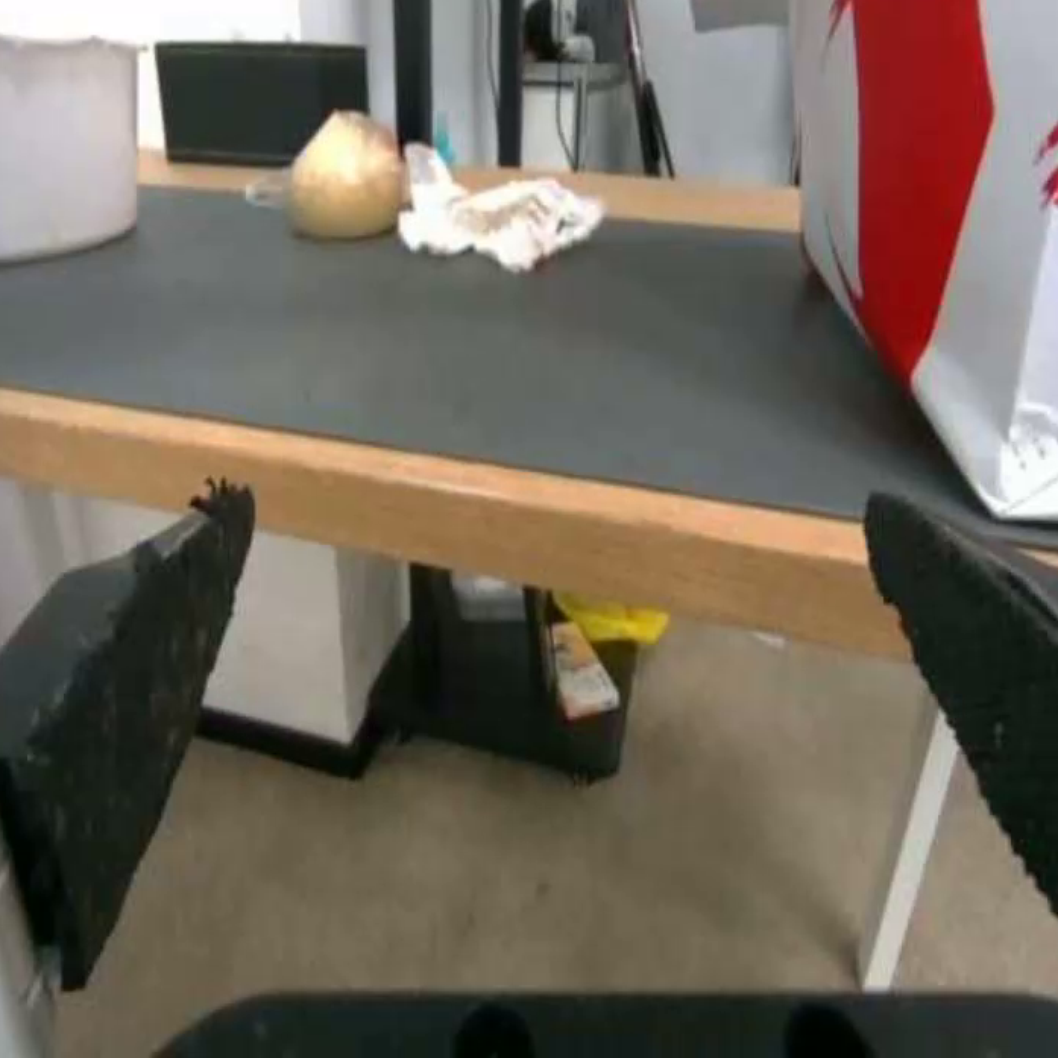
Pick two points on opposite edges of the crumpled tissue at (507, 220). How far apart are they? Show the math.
Physical size: about 12.1 cm
Edge pixels: (410, 200), (589, 237)
Size in pixels = sqrt((589 - 410)^2 + (237 - 200)^2) = 183 px
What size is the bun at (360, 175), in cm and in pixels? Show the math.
Physical size: about 7.5 cm
Edge pixels: (292, 175), (403, 175)
Size in pixels = 403 - 292 = 111 px
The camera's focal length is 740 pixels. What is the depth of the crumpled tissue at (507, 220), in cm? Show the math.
Depth = focal length * physical size / size in pixels = 740 * 12.1 / 183 = 48.9 cm
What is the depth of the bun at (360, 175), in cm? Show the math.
Depth = focal length * physical size / size in pixels = 740 * 7.5 / 111 = 50.0 cm
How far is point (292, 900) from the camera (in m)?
1.049
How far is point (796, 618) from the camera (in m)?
0.210
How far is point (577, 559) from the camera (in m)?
0.225
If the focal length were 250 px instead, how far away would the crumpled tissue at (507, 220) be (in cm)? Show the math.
Depth = focal length * physical size / size in pixels = 250 * 12.1 / 183 = 16.5 cm
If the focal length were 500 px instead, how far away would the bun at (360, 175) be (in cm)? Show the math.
Depth = focal length * physical size / size in pixels = 500 * 7.5 / 111 = 33.8 cm
